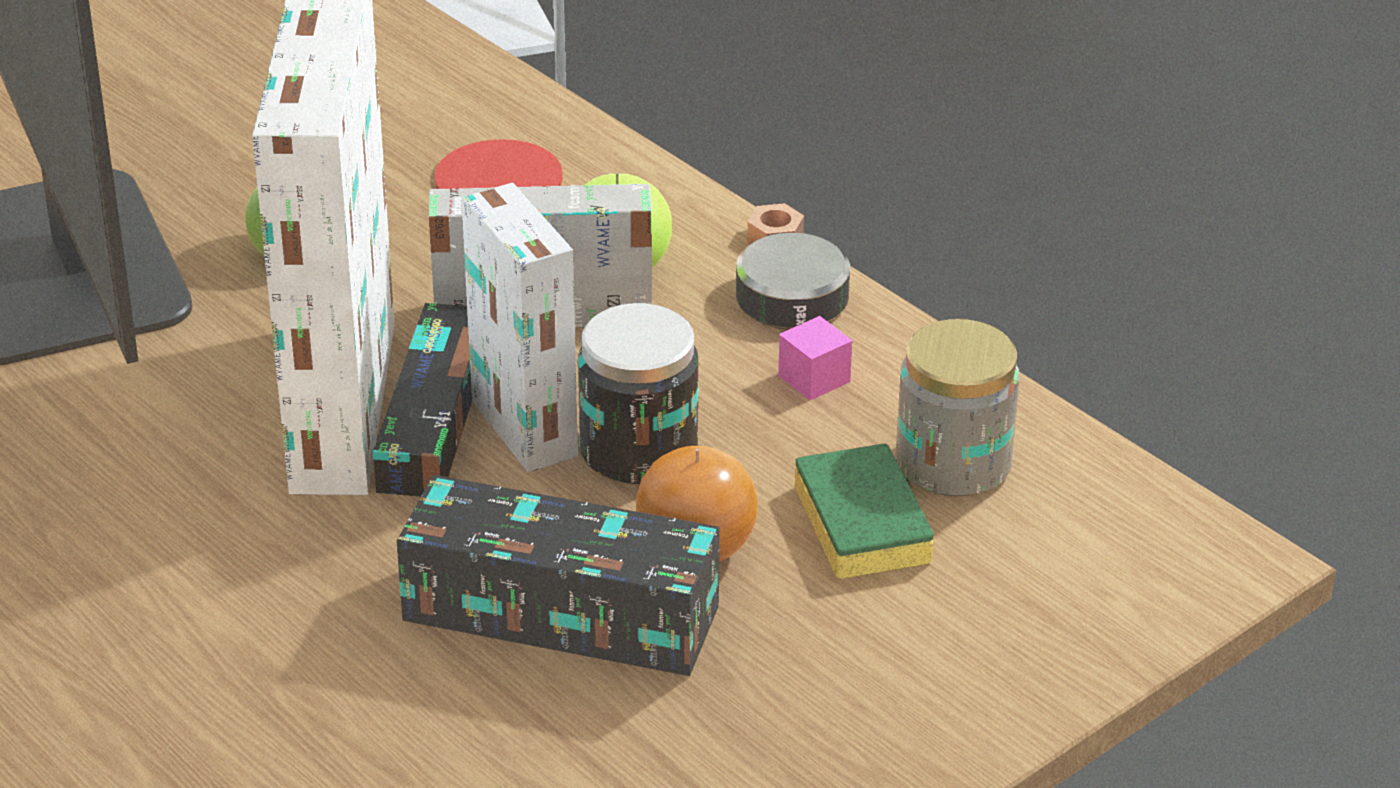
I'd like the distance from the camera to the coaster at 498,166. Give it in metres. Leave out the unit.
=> 2.33
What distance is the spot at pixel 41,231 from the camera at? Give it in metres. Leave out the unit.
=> 2.25
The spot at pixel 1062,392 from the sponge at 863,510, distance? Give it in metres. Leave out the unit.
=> 1.26
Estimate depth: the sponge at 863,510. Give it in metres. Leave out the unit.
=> 1.96
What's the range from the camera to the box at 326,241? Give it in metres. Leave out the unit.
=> 1.88
